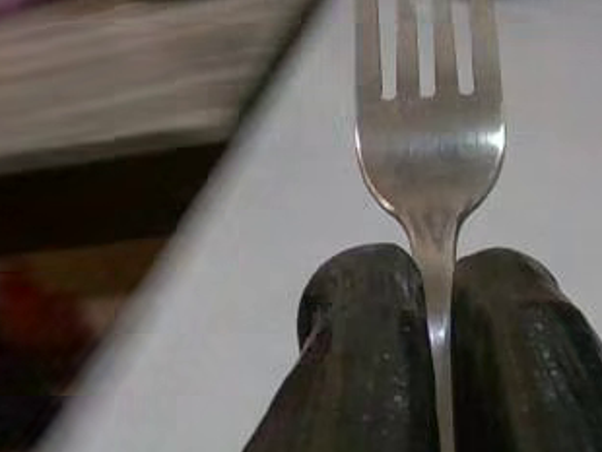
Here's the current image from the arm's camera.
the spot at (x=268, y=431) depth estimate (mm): 69
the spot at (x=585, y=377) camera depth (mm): 67
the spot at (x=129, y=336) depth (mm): 275
